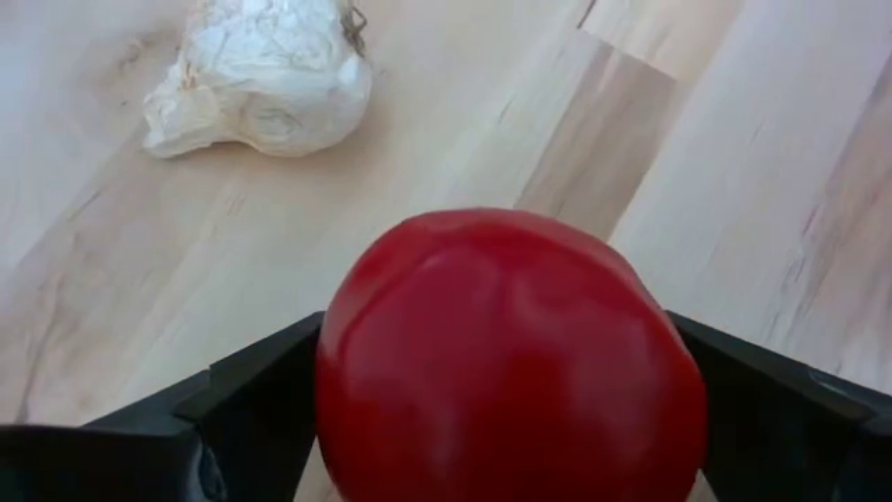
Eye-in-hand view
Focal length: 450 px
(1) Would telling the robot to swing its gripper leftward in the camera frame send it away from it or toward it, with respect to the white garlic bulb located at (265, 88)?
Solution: toward it
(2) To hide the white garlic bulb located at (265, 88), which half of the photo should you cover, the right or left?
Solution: left
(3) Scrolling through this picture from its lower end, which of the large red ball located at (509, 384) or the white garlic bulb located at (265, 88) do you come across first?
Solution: the large red ball
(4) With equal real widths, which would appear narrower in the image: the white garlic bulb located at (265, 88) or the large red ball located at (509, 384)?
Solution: the white garlic bulb
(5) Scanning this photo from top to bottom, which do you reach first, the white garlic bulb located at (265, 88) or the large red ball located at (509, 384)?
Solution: the white garlic bulb
